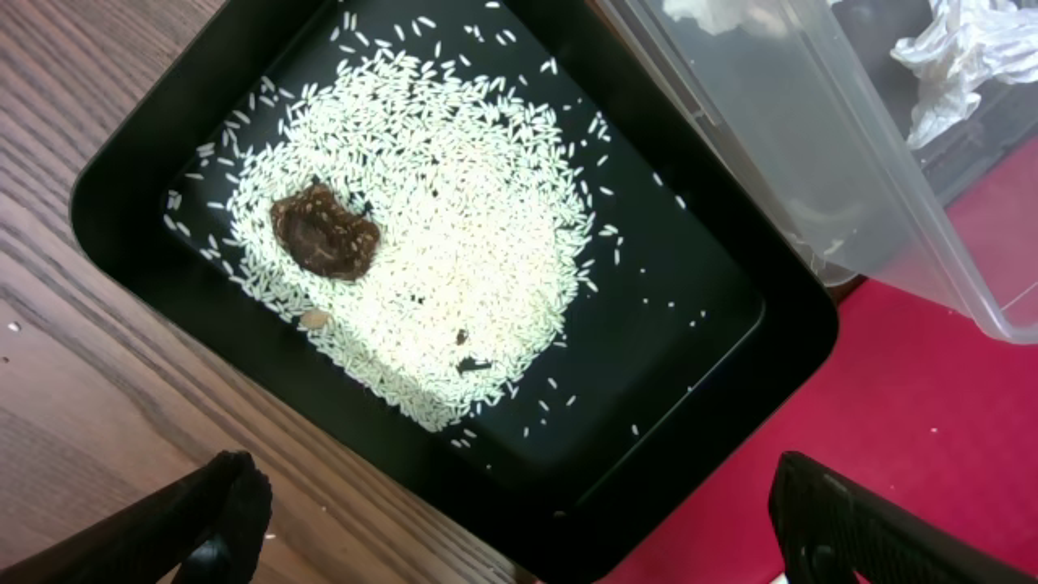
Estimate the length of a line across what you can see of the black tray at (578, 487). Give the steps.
Physical span ≈ 18.9 cm
Opposite edges: (317, 425), (630, 57)
Span in pixels = √((630 - 317)² + (425 - 57)²) = 483 px
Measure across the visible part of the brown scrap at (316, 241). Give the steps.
Physical span ≈ 3.0 cm
Opposite edges: (300, 263), (344, 207)
Span in pixels = √((344 - 300)² + (263 - 207)²) = 71 px
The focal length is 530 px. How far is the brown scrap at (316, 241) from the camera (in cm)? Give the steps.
Depth = focal length · physical span / span in pixels = 530 · 3.0 / 71 = 22.4 cm
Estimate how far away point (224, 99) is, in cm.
20.3
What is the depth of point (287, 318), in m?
0.235
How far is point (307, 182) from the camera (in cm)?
22.1
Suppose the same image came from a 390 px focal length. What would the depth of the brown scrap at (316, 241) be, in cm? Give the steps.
Depth = focal length · physical span / span in pixels = 390 · 3.0 / 71 = 16.5 cm
